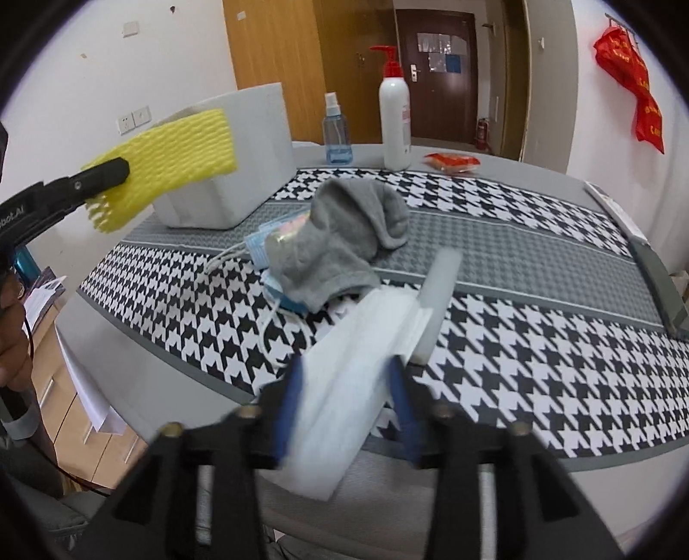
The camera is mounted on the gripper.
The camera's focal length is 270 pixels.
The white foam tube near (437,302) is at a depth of 16.9 centimeters.
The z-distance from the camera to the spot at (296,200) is 32.7 centimeters.
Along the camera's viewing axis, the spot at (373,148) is 46.4 centimeters out.
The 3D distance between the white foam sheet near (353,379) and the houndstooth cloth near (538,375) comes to 12.1 centimeters.
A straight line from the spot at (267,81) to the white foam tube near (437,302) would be 163.8 centimeters long.
